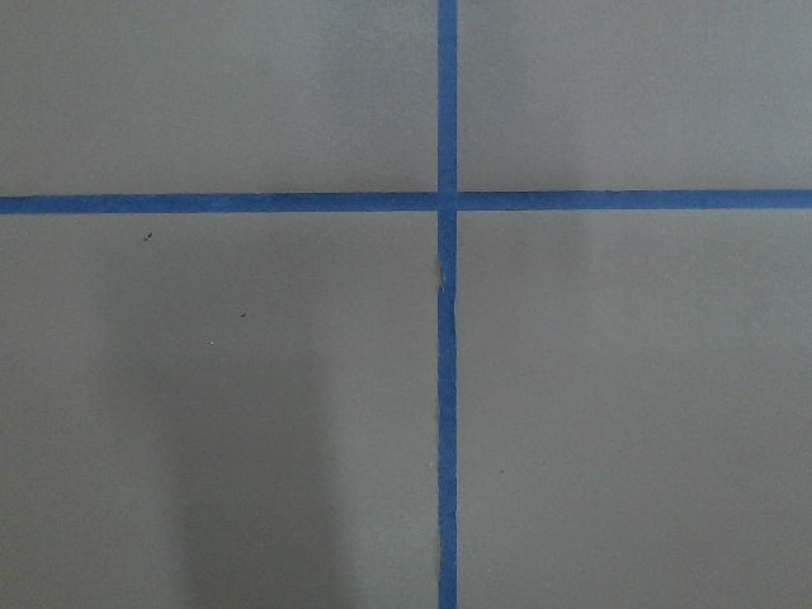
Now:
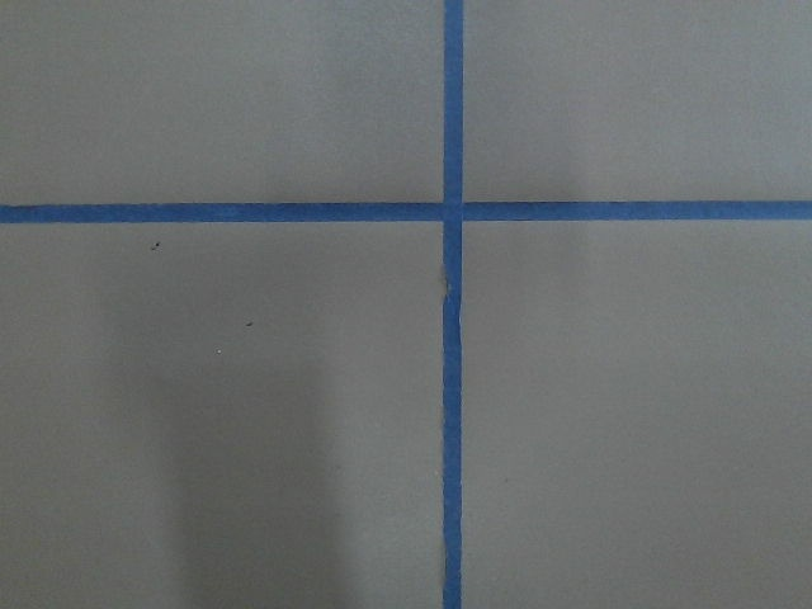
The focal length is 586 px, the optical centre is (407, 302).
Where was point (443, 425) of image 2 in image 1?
[438, 417]
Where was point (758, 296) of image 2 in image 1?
[755, 285]
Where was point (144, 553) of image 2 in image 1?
[138, 546]
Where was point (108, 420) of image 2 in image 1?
[101, 412]
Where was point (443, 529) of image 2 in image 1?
[438, 521]
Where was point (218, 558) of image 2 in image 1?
[213, 551]
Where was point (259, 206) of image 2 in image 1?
[252, 196]
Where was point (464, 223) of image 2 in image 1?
[459, 213]
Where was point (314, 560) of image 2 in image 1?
[308, 552]
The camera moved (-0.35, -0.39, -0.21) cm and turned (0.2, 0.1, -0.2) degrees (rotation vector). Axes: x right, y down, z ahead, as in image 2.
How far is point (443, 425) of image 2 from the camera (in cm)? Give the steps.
Same point in image 1: (438, 417)
Lens distortion: small
Corrected for the turn = (438, 417) rotated by (-0.2, -0.1, 0.2) degrees = (437, 419)
Parallax in x = 437 - 443 = -6 px, too small to triangulate
Estimated depth ≈ 32.5 cm
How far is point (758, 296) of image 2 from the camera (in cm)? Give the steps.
Same point in image 1: (755, 285)
Lens distortion: small
Corrected for the turn = (755, 285) rotated by (-0.2, -0.1, 0.2) degrees = (754, 288)
Parallax in y = 288 - 296 = -8 px, too small to triangulate
Estimated depth ≈ 32.3 cm
